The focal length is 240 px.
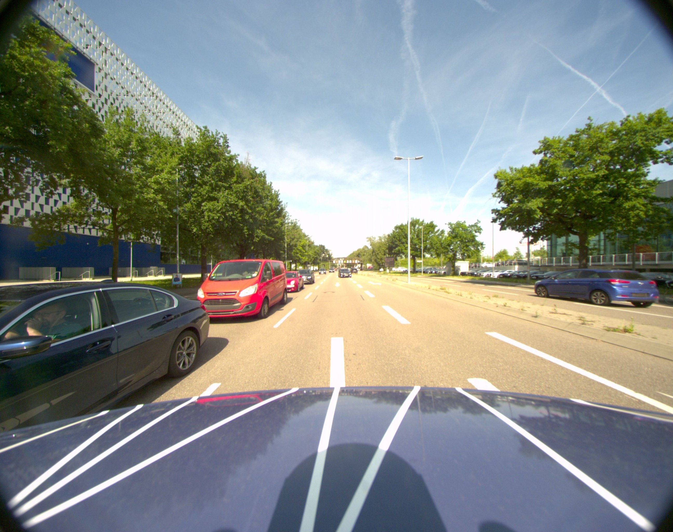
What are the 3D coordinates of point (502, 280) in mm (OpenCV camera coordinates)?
(17860, 1301, 25678)

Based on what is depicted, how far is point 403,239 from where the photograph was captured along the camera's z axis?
5425 cm

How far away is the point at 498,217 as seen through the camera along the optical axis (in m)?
19.9

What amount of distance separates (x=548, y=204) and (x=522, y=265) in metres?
41.3

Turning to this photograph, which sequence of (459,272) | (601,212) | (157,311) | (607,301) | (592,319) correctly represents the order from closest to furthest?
(157,311), (592,319), (607,301), (601,212), (459,272)

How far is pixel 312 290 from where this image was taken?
18.2 meters

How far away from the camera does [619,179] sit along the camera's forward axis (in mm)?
13610

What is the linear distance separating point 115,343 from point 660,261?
147 feet

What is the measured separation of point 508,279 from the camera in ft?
85.3

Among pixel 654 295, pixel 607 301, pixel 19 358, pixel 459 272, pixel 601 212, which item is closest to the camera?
pixel 19 358

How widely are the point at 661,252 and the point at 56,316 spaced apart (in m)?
45.2

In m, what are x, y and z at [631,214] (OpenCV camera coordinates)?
(18.38, -3.34, 14.76)

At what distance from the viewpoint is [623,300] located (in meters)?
8.39

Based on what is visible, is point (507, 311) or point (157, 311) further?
point (507, 311)

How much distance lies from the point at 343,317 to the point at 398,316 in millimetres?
1819

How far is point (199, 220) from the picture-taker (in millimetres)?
21884

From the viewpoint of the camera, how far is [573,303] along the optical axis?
1096 cm

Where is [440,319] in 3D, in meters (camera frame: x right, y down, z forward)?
(3.07, 1.53, 7.08)

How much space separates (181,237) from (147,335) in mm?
21586

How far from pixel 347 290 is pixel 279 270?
826cm

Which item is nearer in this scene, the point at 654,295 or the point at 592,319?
the point at 592,319

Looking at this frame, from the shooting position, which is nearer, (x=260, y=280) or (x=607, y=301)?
(x=260, y=280)

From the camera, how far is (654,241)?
1472cm
